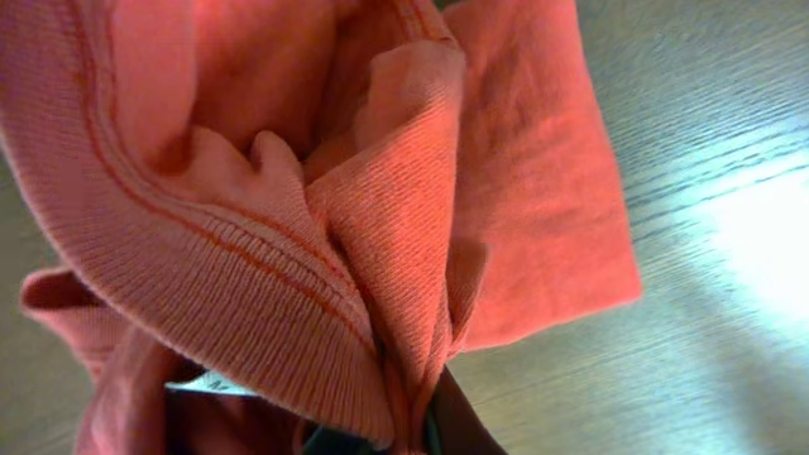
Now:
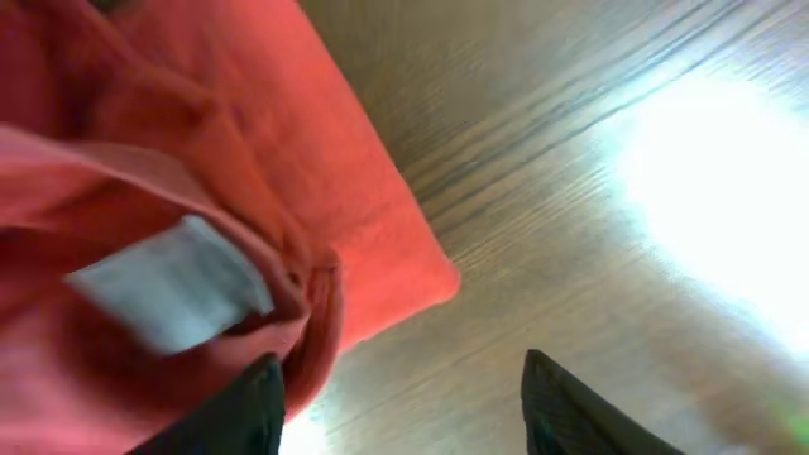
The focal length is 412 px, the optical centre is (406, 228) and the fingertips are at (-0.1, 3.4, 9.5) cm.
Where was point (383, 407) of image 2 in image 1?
[519, 393]
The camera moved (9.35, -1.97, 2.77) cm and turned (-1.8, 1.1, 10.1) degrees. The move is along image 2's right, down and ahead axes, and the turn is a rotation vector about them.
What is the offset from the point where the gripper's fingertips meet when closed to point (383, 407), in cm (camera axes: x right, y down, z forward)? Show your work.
Match in image 1: (519, 393)
Lens distortion: small
With the camera's turn undone = (519, 393) rotated by (1.8, -1.1, -10.1) degrees = (535, 356)
Parallax in x = 535 − 383 = 152 px
Pixels from centre = 535 − 406 = 129 px
Depth = (focal length × move right − pixels from centre × move ahead) / parallax = (412 × 9.35 − 129 × 2.77) / 152 = (3852.2 − 357.33) / 152 = 3494.87 / 152 = 23.0 cm
Right of the camera = (x − centre x) × depth / focal length = (383 − 406) × 23.0 / 412 = -1.3 cm
Down from the camera = (y − centre y) × depth / focal length = (407 − 228) × 23.0 / 412 = 10.0 cm
Offset = (right, down, depth) − fingertips = (-1.3, 10.0, 23.0) − (-0.1, 3.4, 9.5) = (-1.2, 6.6, 13.5) cm
Between the fingers? no
